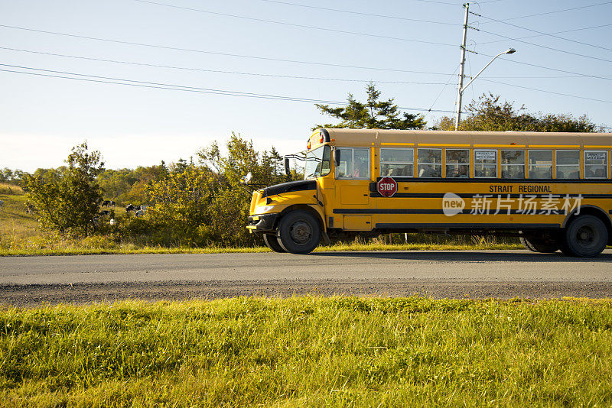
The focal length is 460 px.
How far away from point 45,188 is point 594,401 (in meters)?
20.2

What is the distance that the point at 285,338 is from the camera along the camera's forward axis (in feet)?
14.0

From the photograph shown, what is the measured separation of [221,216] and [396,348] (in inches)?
614

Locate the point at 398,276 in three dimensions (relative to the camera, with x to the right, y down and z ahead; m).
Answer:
(1.60, 1.27, 7.99)

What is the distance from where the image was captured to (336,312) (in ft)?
16.6

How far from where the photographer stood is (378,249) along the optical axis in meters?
14.1

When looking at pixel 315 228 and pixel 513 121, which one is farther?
pixel 513 121

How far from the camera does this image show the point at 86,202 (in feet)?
62.6

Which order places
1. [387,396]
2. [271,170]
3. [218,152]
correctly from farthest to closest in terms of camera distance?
[218,152] → [271,170] → [387,396]

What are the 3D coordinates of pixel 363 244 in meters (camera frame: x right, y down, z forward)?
(1.93, 1.37, 15.34)

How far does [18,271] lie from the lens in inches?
327

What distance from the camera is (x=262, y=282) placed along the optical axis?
24.1 ft

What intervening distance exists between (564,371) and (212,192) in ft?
59.7

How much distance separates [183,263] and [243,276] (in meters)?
2.39

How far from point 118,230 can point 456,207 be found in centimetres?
1402

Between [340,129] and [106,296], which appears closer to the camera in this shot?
[106,296]

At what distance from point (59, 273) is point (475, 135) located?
10312 mm

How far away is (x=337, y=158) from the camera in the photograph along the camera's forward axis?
11672mm

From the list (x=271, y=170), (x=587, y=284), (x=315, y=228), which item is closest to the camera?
(x=587, y=284)

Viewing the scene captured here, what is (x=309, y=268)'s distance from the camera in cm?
901

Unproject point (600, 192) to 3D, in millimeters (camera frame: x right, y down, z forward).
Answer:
(7934, -319, 12359)

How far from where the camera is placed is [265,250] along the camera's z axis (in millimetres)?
13578

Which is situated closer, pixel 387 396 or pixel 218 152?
pixel 387 396
